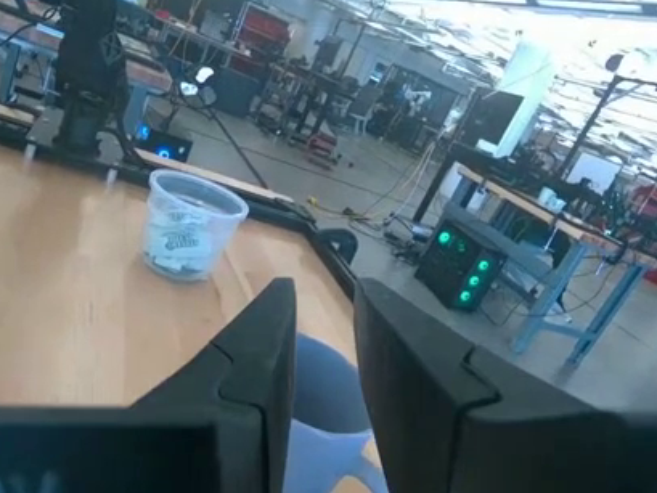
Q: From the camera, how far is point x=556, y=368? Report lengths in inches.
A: 133.2in
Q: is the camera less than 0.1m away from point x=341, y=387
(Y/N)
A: N
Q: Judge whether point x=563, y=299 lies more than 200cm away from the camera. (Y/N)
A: Y
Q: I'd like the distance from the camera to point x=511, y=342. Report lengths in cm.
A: 342.1cm
